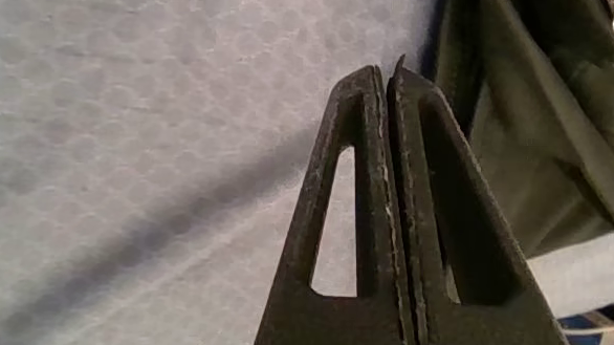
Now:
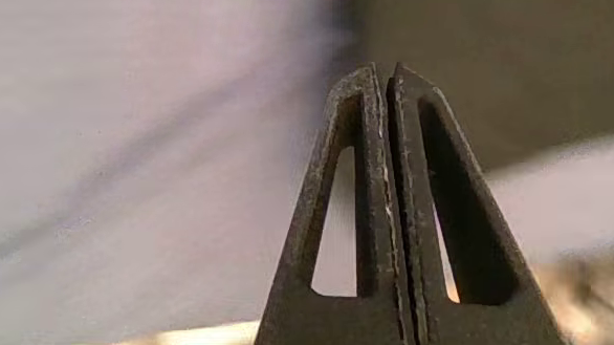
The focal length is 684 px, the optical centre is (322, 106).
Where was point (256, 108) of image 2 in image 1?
[263, 190]
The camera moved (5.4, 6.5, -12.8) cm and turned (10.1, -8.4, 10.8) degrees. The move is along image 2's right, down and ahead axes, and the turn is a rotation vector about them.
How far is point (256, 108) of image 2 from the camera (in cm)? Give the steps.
Match in image 1: (263, 190)
Lens distortion: small
Corrected for the turn = (263, 190) rotated by (-10.1, 8.4, -10.8) degrees = (392, 316)
Shift in y = 316 - 108 = 208 px
Pixels from centre = 316 - 106 = 210 px
Depth = (focal length * move down - pixels from centre * move ahead) / shift = (684 * 6.5 - 210 * (-12.8)) / 208 = (4446 - (-2688)) / 208 = 7134 / 208 = 34.3 cm
